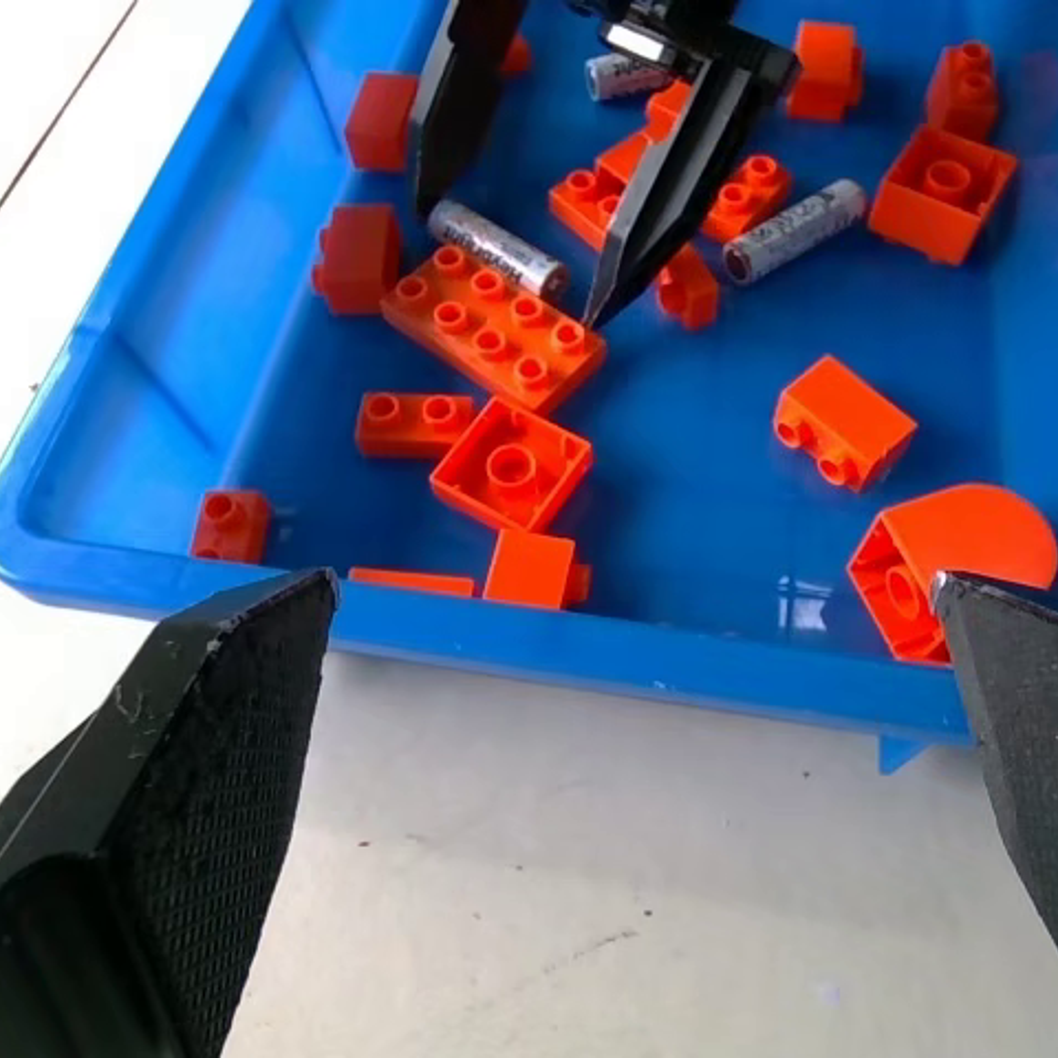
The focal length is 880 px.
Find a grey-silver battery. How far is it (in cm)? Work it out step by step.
Pixel: (810, 221)
Edges: (728, 270), (863, 191)
Apparent span = sqrt((863 - 728)^2 + (270 - 191)^2) = 156 px
Real span ≈ 4.5 cm
Distance from the camera = focal length * real span / apparent span = 880 * 4.5 / 156 = 25.4 cm
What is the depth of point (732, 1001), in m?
0.17
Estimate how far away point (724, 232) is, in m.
0.25
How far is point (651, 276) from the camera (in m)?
0.22
